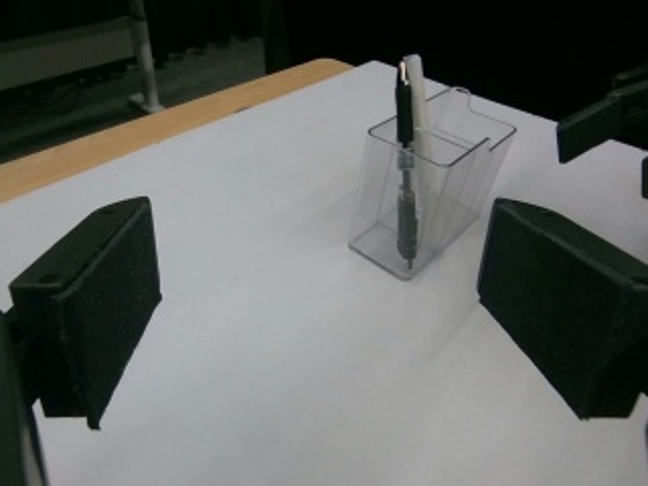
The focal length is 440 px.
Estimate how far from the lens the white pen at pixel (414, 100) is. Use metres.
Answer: Approximately 0.318 m.
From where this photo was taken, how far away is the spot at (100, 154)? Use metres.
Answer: It's 0.462 m away.
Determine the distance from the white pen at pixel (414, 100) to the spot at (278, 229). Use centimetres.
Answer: Best guess: 14.7 cm.
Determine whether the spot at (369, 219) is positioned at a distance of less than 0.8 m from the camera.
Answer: Yes.
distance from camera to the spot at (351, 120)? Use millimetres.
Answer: Roughly 540 mm from the viewpoint.
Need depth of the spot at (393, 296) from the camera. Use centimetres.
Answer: Close to 32.8 cm.
